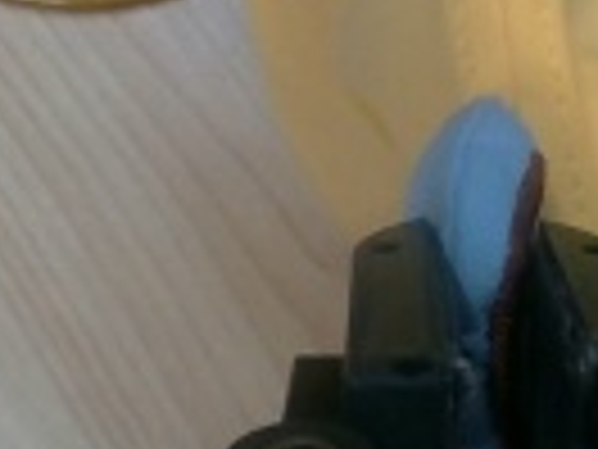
The range from the camera to pixel <115, 20> is 0.304 meters.
The z-distance from the camera to pixel <156, 188> is 0.295 meters.
From the viewpoint of this photo, pixel <188, 34> is 0.307 meters away.
Between pixel <323, 297> and pixel <577, 446>, the one more in the foreground is pixel <577, 446>.
